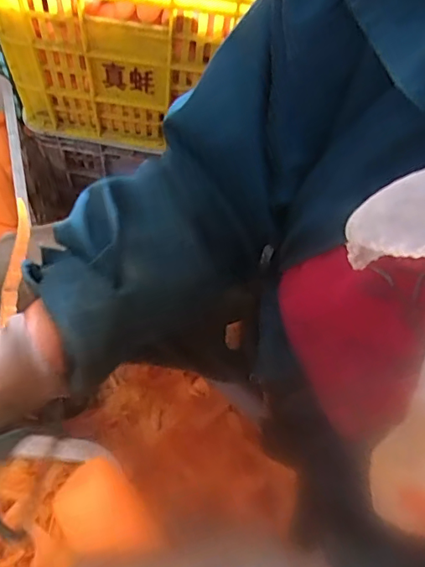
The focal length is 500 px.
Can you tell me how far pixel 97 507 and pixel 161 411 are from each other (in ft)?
1.55

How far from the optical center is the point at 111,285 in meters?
0.30

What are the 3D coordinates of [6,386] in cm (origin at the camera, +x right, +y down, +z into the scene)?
(-11.7, 5.7, 28.1)

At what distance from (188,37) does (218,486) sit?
546mm

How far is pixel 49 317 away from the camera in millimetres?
298

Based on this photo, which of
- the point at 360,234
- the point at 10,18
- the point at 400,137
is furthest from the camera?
the point at 10,18

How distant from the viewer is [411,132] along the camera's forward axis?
217 millimetres

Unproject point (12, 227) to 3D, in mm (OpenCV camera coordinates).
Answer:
(-312, -86, 740)

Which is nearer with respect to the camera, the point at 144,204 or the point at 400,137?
the point at 400,137

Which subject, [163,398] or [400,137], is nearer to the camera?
[400,137]

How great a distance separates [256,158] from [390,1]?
0.13 m

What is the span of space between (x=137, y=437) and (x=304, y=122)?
21.33 inches

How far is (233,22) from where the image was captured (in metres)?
0.48

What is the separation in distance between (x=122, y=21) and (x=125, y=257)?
13.11 inches

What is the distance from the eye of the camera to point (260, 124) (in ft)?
0.97

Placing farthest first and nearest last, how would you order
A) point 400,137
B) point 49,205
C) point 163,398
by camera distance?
point 49,205 → point 163,398 → point 400,137

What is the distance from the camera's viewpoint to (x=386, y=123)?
226mm

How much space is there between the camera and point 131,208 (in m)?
0.31

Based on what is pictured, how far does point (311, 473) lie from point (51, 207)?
2.452 ft

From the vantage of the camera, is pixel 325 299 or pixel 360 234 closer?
pixel 360 234

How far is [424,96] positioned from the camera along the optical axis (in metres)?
0.18

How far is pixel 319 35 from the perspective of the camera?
0.22 m

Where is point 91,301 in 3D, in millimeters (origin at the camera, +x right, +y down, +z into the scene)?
(-73, 10, 295)
